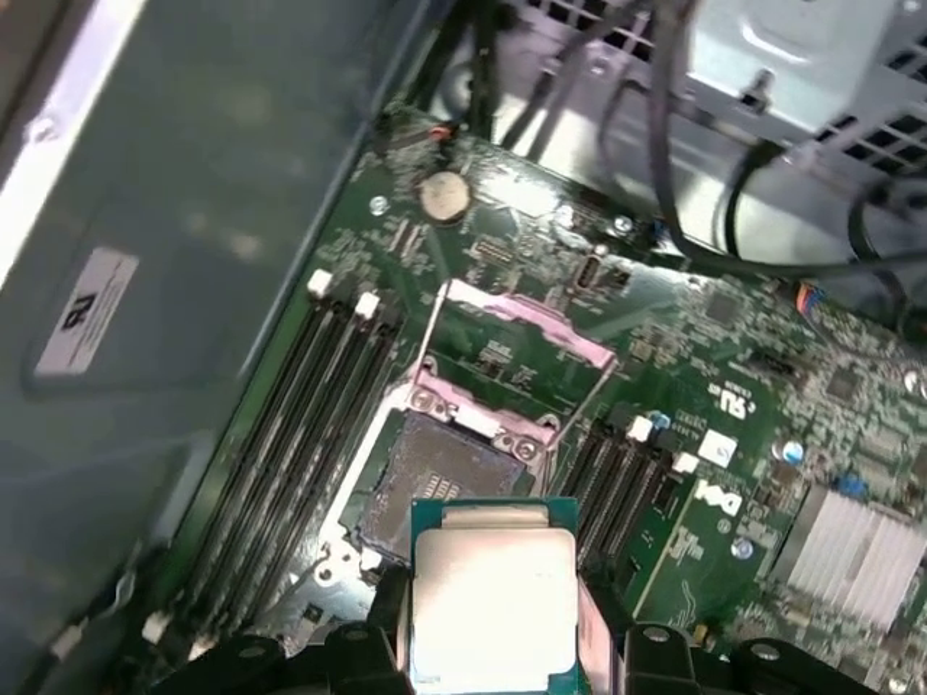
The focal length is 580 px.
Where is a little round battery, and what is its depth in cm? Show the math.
Location: (446, 194)
Edges: (426, 213), (462, 177)
Size in pixels = √((462 − 426)² + (213 − 177)²) = 51 px
Actual size ≈ 2.1 cm
Depth = focal length × actual size / size in pixels = 580 × 2.1 / 51 = 23.9 cm
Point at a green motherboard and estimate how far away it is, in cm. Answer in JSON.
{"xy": [752, 364], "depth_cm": 23.6}
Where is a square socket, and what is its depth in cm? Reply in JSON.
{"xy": [435, 465], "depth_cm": 23.3}
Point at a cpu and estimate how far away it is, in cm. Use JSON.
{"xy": [493, 601], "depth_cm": 14.9}
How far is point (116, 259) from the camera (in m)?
0.13
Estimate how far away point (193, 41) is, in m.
0.12
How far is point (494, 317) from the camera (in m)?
0.24
